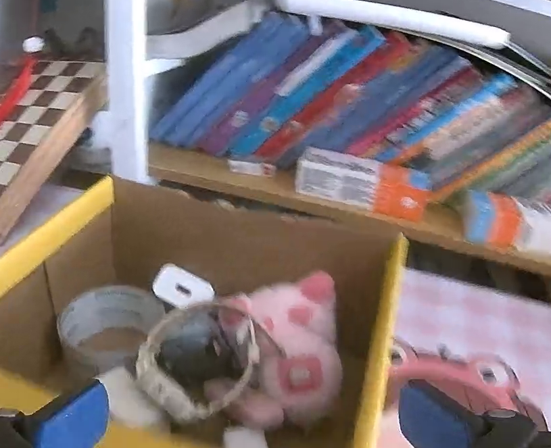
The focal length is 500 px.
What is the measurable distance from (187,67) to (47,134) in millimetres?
201

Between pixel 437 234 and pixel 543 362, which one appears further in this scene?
pixel 437 234

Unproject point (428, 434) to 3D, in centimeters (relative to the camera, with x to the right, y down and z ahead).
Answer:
(3.9, 5.2, 11.4)

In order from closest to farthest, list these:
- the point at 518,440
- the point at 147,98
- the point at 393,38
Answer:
the point at 518,440
the point at 393,38
the point at 147,98

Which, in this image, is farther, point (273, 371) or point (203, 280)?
point (203, 280)

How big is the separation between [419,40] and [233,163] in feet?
0.862

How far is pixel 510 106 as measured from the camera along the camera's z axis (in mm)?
517

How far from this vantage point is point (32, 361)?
0.323 m

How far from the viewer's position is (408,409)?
0.125 metres

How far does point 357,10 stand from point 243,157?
0.258 meters

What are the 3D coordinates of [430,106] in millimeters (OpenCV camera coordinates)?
(174, -133, 540)

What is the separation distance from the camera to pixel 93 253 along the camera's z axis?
1.277ft

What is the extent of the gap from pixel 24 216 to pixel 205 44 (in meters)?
0.296

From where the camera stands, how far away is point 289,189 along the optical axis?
0.580 metres

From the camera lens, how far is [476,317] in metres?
0.467

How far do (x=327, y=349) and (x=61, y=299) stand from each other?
0.199 meters

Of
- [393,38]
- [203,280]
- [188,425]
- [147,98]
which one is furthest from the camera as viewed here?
[147,98]

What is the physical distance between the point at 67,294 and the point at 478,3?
0.614m

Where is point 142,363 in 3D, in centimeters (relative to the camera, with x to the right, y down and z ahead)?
(-8.2, 8.5, 29.5)

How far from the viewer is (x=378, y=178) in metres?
0.544

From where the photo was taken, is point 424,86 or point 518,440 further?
point 424,86

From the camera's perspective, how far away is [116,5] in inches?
19.79

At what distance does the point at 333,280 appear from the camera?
0.369 metres
